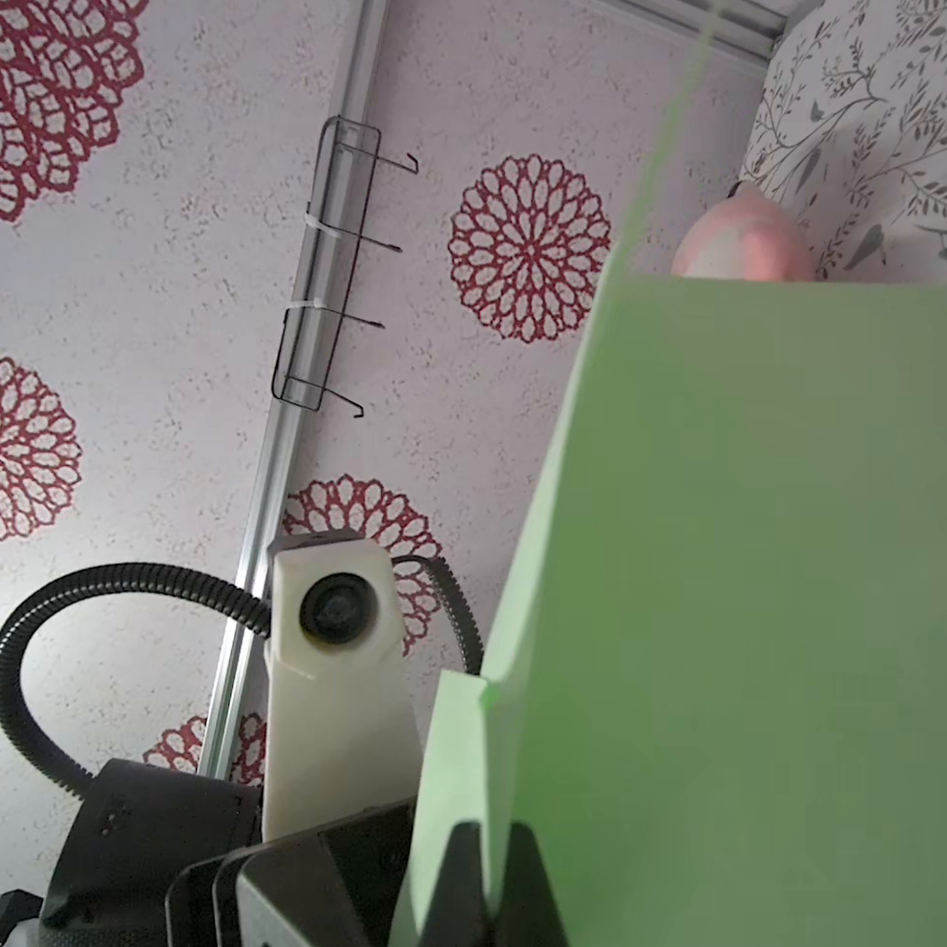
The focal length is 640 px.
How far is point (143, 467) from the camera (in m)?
0.62
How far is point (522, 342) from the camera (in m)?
0.66
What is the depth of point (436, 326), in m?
0.65
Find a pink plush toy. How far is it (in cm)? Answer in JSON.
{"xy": [745, 242], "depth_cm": 37.7}
